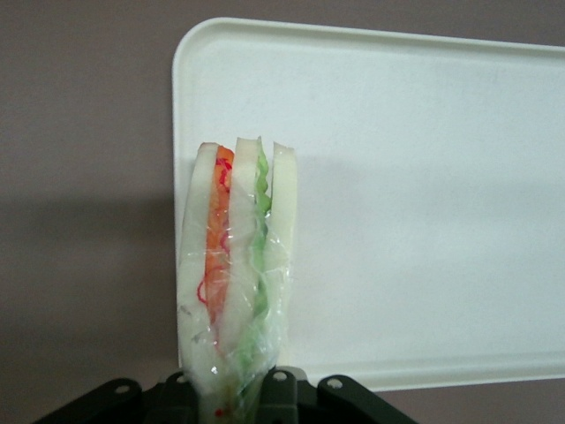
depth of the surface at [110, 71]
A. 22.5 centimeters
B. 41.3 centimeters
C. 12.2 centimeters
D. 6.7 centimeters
A
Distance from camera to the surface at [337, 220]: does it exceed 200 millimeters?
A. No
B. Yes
B
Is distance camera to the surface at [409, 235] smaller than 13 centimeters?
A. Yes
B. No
B
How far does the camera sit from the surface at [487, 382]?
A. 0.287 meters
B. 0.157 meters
A
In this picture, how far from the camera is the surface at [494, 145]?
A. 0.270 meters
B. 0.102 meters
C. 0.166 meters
A
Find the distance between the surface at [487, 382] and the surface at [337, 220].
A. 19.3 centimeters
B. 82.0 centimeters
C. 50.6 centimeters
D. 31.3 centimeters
A
